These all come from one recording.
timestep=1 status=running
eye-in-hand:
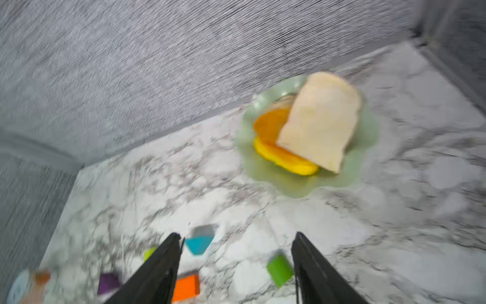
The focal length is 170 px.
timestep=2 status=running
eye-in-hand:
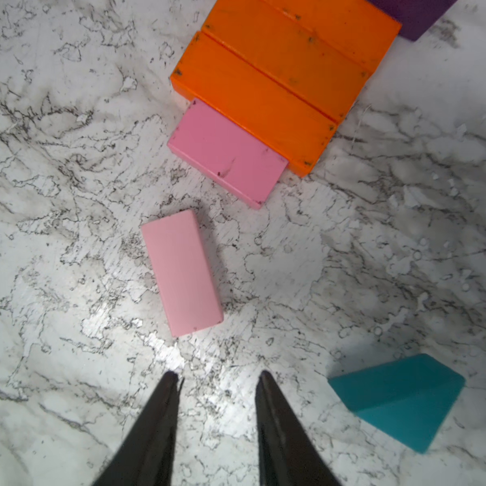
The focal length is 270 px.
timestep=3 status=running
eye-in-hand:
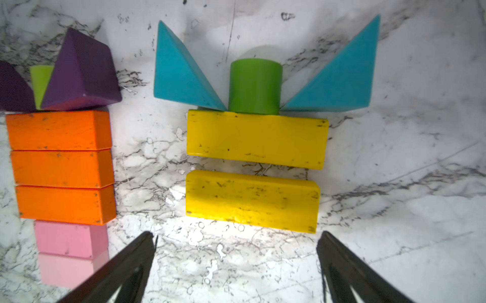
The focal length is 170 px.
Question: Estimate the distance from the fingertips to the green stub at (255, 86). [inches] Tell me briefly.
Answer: 3.4 inches.

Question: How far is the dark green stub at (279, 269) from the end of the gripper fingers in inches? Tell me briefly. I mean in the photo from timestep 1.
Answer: 8.4 inches from the fingertips.

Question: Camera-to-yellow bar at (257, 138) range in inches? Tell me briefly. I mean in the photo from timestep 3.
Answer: Maybe 4.3 inches.

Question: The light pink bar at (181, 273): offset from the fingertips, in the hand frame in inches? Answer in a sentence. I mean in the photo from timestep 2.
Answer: Move 0.9 inches left, 0.3 inches up and 2.4 inches forward.

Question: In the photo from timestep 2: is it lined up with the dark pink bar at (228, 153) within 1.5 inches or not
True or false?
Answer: false

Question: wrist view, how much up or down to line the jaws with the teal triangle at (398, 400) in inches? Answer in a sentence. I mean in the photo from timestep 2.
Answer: Go 1.4 inches down.

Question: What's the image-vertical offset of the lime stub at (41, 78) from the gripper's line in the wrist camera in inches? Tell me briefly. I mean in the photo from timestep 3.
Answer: Should be 2.9 inches up.

